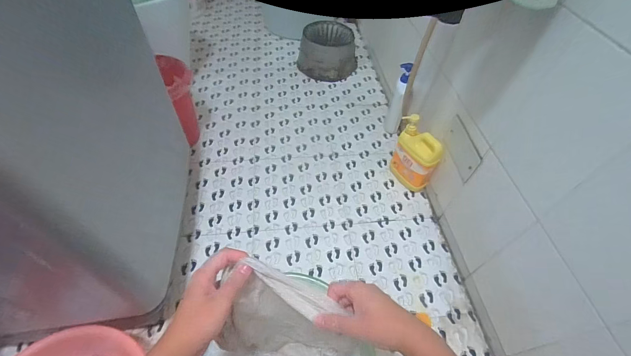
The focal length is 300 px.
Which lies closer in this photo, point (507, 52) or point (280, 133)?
point (507, 52)

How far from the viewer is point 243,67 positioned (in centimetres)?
147.8

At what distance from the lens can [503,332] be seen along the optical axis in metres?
0.735

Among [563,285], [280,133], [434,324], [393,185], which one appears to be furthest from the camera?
[280,133]

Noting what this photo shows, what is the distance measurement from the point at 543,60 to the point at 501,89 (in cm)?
11.9

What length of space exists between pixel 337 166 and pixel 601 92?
75.5 centimetres

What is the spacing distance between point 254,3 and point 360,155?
4.423ft

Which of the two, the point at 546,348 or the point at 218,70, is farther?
the point at 218,70

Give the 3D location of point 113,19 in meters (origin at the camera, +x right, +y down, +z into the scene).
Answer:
(-0.368, -0.289, 0.554)

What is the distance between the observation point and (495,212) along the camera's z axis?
0.726 meters

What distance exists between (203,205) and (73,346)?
1.514ft

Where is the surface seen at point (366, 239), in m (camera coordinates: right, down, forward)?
(0.159, 0.191, 0.946)

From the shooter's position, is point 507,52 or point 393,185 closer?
point 507,52

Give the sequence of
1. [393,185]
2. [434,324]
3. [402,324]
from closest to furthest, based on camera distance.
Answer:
1. [402,324]
2. [434,324]
3. [393,185]

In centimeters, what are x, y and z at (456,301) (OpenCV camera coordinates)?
(39.2, 34.3, 84.4)

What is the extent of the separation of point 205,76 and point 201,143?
425 millimetres

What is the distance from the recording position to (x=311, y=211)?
0.996 m

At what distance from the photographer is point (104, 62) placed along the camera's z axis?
1.835 ft

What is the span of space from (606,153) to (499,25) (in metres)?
0.365

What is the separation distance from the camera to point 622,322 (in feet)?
1.535

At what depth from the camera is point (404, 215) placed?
1005mm

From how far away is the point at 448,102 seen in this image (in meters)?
0.896

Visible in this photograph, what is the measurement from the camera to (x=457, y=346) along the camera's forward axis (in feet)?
2.560
